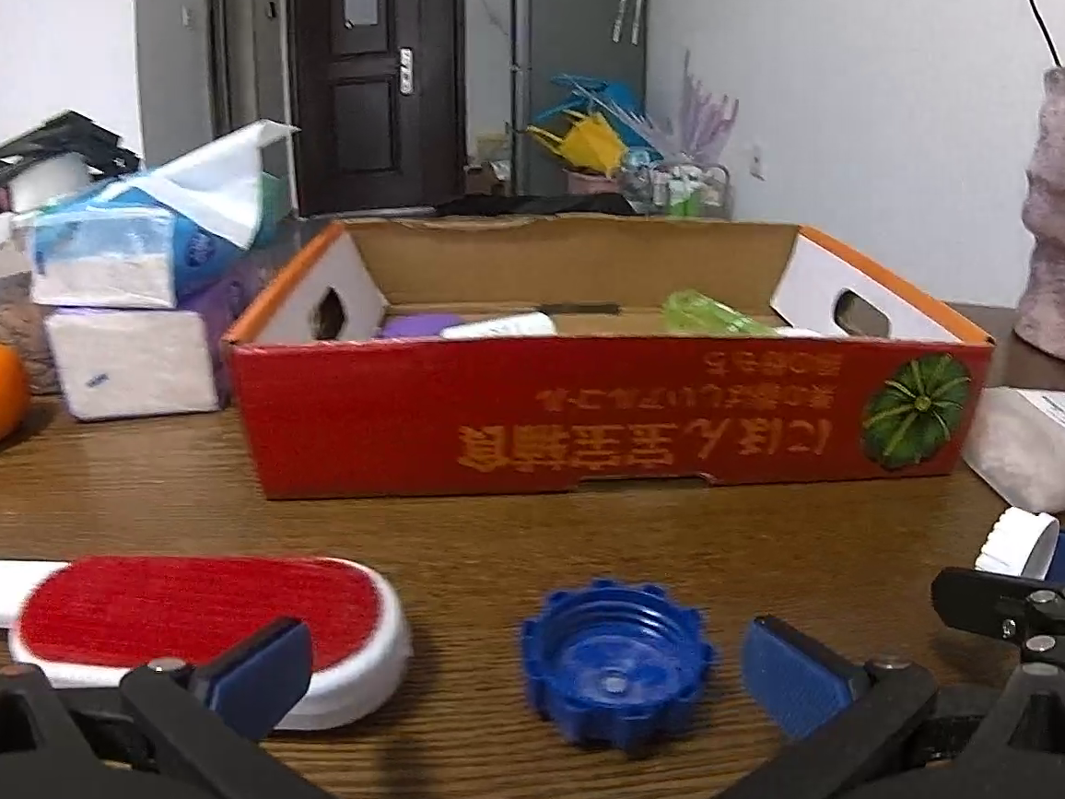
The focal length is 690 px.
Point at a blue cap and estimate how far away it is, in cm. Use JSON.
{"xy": [616, 661], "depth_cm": 18.9}
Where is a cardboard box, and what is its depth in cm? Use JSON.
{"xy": [345, 411], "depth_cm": 25.4}
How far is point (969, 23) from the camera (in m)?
0.758
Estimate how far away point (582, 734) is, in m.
0.169
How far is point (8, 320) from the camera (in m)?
0.341
